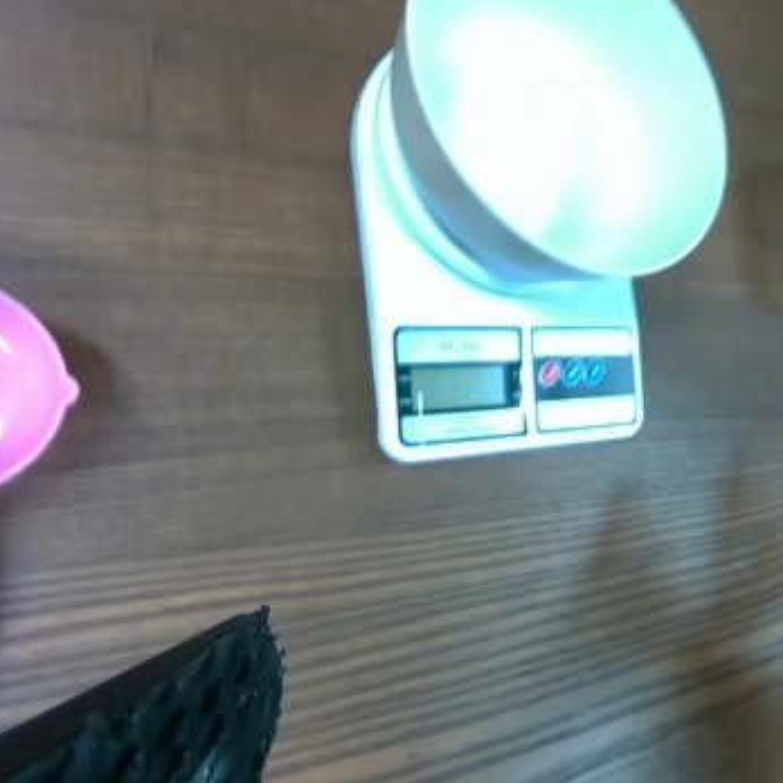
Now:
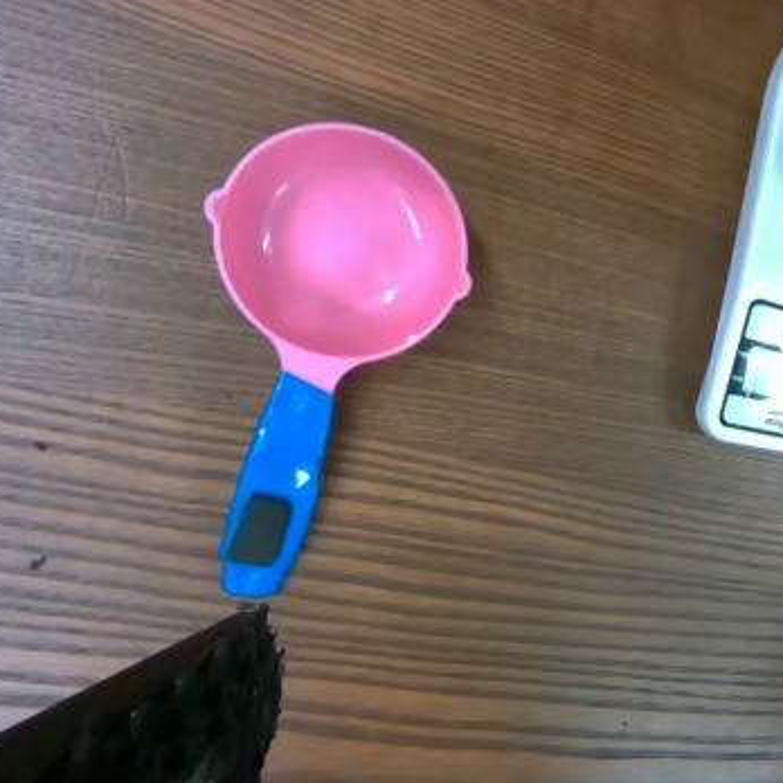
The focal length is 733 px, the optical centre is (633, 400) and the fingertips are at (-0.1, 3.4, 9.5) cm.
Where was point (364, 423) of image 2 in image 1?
[17, 558]
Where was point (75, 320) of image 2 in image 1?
out of view
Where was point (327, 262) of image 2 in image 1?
out of view
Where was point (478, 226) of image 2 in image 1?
[88, 334]
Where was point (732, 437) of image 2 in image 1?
[422, 456]
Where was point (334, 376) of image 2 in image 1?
out of view
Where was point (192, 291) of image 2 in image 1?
out of view
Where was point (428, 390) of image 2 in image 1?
[83, 504]
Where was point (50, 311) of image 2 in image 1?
out of view
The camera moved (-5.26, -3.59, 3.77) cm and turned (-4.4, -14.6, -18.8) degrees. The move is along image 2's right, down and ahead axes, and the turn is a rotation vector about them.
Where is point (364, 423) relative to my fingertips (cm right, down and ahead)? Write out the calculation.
Match in image 1: (17, 558)
Lens distortion: small
Without the rotation = (17, 558) rotated by (4.4, 14.6, 18.8) degrees = (278, 335)
Parallax in y = 335 - 423 = -88 px
Pixels from centre = 335 - 400 = -65 px
Depth = (focal length * move down - pixels from centre * move ahead) / parallax = (733 * (-3.59) - (-65) * 3.77) / (-88) = (-2631.47 - (-245.05)) / (-88) = -2386.42 / (-88) = 27.1 cm
Right of the camera = (x - centre x) * depth / focal length = (364 - 633) * 27.1 / 733 = -9.9 cm
Down from the camera = (y - centre y) * depth / focal length = (423 - 400) * 27.1 / 733 = 0.9 cm
From the fingertips = (right, down, depth) - fingertips = (-9.9, 0.9, 27.1) - (-0.1, 3.4, 9.5) = (-9.8, -2.5, 17.6) cm
Would the fingertips close on that exact spot? no
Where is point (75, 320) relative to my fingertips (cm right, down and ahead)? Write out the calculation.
Match in image 1: out of view, so can't triangulate
Depth by eye ~ 22.8 cm
Right of the camera ~ -17.6 cm
Down from the camera ~ -2.5 cm
From the fingertips = (right, down, depth) - fingertips = (-17.6, -2.5, 22.8) - (-0.1, 3.4, 9.5) = (-17.5, -5.9, 13.3) cm
Would the fingertips close on that exact spot? no
